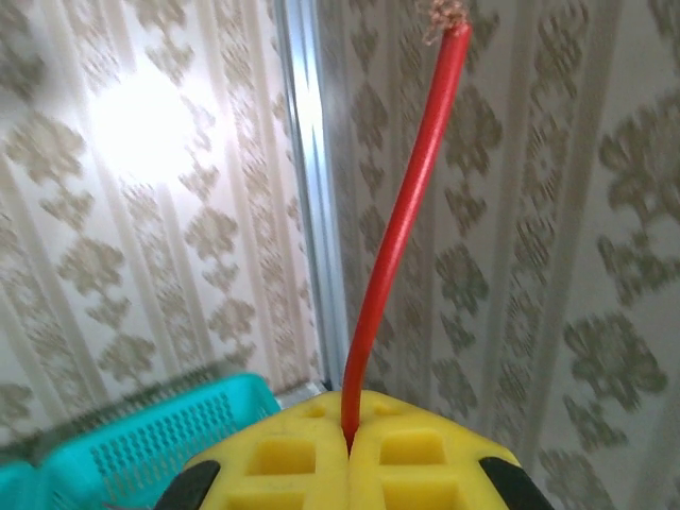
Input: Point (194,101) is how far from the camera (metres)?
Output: ~0.47 m.
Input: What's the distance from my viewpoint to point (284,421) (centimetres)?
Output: ~8 cm.
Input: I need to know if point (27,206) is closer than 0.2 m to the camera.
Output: Nope.
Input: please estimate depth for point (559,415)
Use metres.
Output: ~0.33 m.
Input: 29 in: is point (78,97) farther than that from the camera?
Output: Nope.
